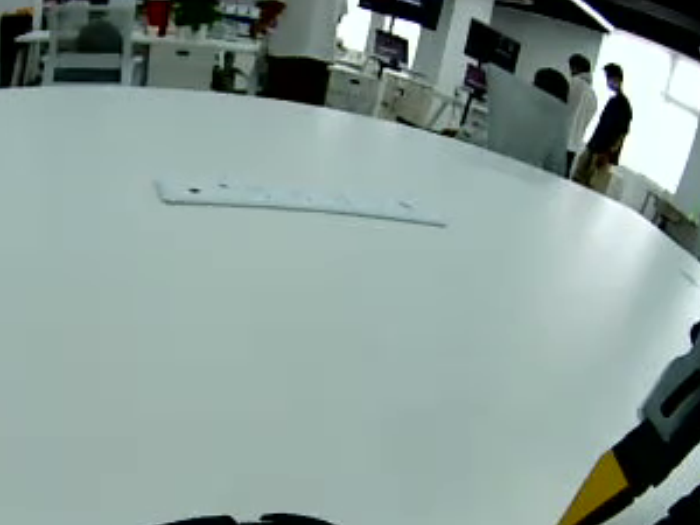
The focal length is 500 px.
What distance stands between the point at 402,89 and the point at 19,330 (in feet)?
18.153

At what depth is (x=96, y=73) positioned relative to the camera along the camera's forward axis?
8.142 ft

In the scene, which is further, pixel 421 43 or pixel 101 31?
pixel 421 43

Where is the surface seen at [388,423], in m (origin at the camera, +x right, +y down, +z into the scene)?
(0.020, 0.074, 0.224)

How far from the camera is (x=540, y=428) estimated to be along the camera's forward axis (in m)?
0.259

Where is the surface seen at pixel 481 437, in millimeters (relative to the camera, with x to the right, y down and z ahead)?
(70, 84, 236)

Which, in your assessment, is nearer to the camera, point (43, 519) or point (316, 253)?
point (43, 519)

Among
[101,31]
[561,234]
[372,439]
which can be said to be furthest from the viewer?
[101,31]

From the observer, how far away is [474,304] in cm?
36.7

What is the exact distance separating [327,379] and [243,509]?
89mm

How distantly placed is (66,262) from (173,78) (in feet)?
10.022

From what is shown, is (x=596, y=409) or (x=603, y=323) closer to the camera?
(x=596, y=409)

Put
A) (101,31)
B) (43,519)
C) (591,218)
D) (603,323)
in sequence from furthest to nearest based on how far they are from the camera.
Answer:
1. (101,31)
2. (591,218)
3. (603,323)
4. (43,519)

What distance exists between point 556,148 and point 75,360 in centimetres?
193.5

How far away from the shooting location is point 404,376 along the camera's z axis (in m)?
0.260

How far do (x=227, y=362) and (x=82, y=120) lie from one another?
48.1 cm

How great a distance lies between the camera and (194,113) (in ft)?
2.227

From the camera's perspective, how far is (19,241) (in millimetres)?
268

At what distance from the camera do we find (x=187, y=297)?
0.264 m

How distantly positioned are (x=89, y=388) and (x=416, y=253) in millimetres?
292

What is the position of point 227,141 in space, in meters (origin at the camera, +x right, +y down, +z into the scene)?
(-0.140, -0.149, 0.573)

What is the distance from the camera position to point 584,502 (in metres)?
0.189

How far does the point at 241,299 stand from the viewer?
10.91 inches
